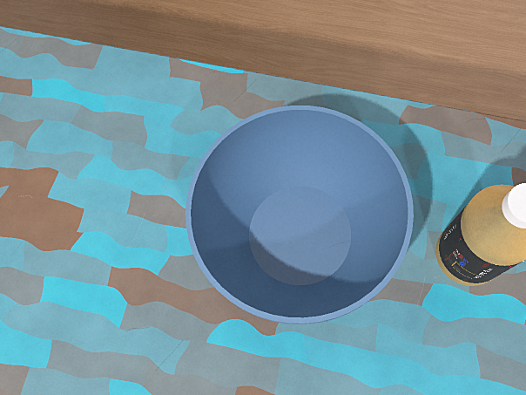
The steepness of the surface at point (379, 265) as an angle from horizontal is 67°.
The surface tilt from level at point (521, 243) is 60°.
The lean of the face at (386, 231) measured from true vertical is 26°.
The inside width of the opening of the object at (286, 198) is 0.183 meters.
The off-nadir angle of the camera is 19°.
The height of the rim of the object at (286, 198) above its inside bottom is 0.090 meters.
